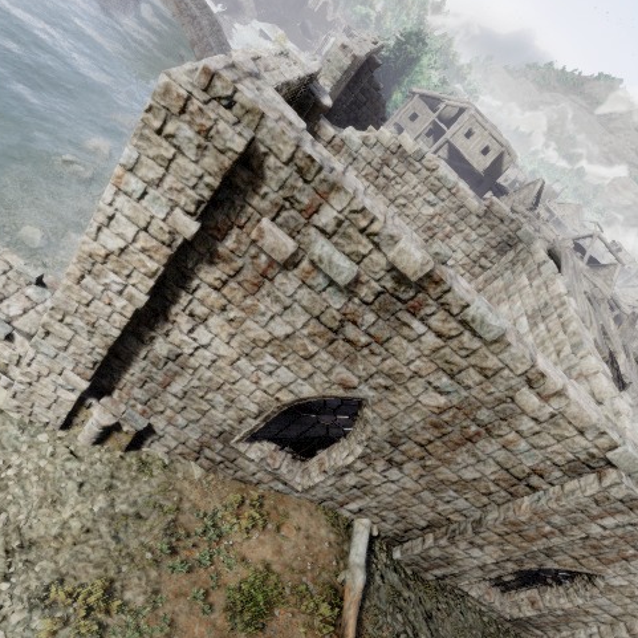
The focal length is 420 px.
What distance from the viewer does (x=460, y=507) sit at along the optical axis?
9234 millimetres

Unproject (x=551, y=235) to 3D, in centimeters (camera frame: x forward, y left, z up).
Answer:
(4610, -2500, 885)

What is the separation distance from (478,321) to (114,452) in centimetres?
867

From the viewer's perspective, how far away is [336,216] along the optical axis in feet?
20.6

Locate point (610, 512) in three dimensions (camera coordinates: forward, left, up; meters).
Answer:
(7.89, -5.63, -3.74)

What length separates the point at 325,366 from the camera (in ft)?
25.4

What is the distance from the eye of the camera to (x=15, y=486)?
866cm

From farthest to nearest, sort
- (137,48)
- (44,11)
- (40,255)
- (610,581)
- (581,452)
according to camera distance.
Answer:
(137,48) → (44,11) → (40,255) → (610,581) → (581,452)

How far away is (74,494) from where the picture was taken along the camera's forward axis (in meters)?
8.90

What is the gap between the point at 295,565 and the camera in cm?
870

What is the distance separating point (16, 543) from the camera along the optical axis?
7.82m

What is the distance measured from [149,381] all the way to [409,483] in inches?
236

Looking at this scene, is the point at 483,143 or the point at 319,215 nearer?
the point at 319,215

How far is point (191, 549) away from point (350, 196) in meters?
7.66

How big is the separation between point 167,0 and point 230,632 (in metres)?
42.5

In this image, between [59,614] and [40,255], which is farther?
[40,255]

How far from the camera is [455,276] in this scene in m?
6.91

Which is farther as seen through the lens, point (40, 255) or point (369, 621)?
point (40, 255)

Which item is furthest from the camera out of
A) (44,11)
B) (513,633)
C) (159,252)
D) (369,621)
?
(44,11)

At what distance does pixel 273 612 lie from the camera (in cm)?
785

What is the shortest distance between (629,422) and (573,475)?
161cm

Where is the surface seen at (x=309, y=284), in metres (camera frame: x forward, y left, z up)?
(6.95, 0.14, 0.54)

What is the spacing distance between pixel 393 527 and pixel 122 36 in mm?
40740
